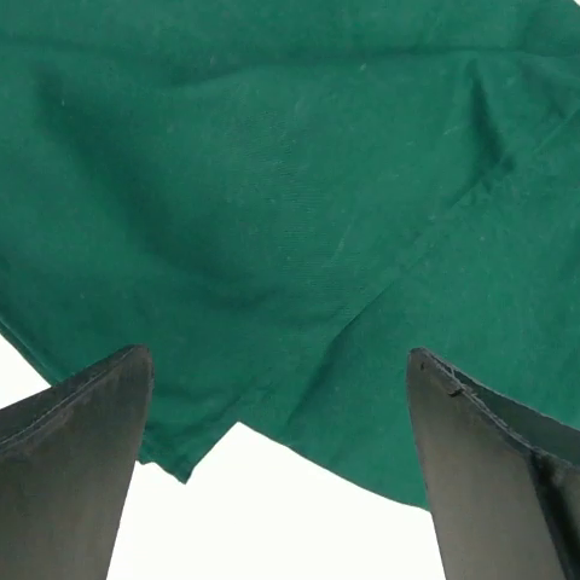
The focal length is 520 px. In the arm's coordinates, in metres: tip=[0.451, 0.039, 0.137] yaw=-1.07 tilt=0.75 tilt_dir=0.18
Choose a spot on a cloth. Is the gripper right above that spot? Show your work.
Cloth: pixel (284, 187)
Spot straight below the gripper: (218, 287)
Offset right in the image: about 0.034 m
Offset up in the image: about 0.050 m
Image right, in the arm's axes = (cos(yaw), sin(yaw)) = (cos(-1.07), sin(-1.07)) = (0.480, -0.877)
Image up, in the arm's axes = (-sin(yaw), cos(yaw)) = (0.877, 0.480)
Move = offset right * image right + offset up * image up = 0.034 * (0.480, -0.877) + 0.050 * (0.877, 0.480) = (0.060, -0.006) m
New position = tip + move = (0.451, 0.039) + (0.060, -0.006) = (0.511, 0.033) m
Length of the move = sqrt(0.060^2 + (-0.006)^2) = 0.060 m
Lined up (within 0.02 m)? 0.060 >= 0.02, so no
